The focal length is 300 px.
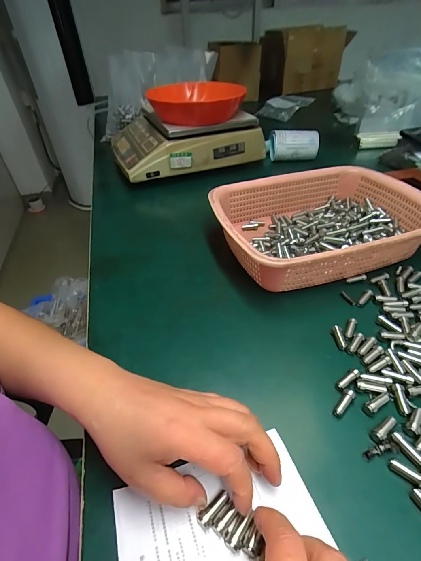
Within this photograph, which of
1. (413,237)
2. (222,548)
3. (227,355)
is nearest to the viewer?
(222,548)

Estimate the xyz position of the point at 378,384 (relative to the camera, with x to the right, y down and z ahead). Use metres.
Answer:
(0.161, 0.100, 0.290)

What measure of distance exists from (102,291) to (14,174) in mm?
2153

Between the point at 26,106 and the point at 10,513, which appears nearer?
the point at 10,513

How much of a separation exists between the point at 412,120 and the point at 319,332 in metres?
0.757

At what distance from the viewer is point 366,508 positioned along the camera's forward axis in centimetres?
22.6

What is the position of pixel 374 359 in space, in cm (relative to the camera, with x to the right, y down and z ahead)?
(16.9, 8.1, 31.1)

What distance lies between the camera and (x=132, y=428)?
0.659 feet

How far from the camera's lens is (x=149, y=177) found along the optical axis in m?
0.647

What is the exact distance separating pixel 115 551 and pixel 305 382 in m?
0.202

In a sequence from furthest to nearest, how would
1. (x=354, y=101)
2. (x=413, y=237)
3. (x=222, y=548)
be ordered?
1. (x=354, y=101)
2. (x=413, y=237)
3. (x=222, y=548)

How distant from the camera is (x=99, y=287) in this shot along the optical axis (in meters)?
0.418

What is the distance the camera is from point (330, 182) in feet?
1.759

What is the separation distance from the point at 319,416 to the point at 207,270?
9.61 inches

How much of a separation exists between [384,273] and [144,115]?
66.8cm

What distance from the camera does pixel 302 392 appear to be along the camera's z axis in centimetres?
29.1

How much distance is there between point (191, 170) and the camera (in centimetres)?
67.1

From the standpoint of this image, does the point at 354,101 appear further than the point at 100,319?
Yes

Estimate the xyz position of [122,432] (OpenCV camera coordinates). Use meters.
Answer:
(-0.058, 0.101, 0.202)

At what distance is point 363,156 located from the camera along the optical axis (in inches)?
31.73

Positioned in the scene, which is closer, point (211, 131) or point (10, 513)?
point (10, 513)

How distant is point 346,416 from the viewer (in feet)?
0.896
